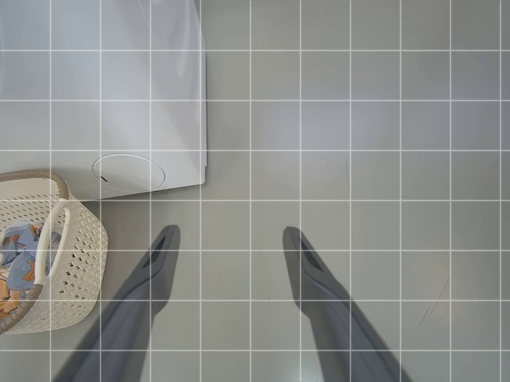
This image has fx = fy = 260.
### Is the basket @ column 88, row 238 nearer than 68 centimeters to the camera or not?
yes

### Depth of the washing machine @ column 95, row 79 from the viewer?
It's about 24.0 centimeters away.

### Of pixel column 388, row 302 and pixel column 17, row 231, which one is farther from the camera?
Pixel column 17, row 231 is deeper.

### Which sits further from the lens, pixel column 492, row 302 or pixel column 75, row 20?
The more distant is pixel column 492, row 302.

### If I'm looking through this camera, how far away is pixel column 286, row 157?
Close to 47.6 centimeters.

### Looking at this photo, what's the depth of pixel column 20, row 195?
I'd estimate 37.6 centimeters.

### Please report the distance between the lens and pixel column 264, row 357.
It's 33.5 centimeters away.

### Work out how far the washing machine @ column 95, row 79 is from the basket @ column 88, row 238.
I'd say 23.1 centimeters.

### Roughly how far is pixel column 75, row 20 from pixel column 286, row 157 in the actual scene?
roughly 35.6 centimeters

